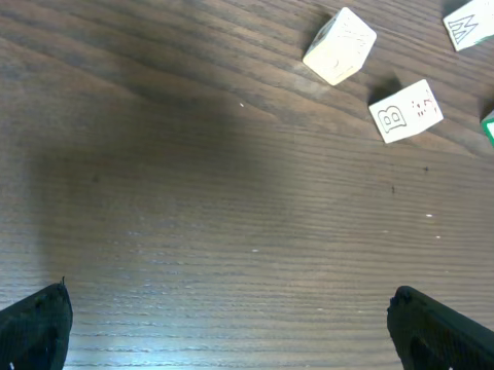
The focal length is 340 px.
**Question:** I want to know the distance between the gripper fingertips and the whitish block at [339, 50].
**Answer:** 7.0 inches

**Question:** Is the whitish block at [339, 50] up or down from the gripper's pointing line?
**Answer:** up

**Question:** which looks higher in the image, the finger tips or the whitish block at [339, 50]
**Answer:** the whitish block at [339, 50]

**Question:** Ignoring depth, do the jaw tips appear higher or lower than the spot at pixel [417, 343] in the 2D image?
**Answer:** higher

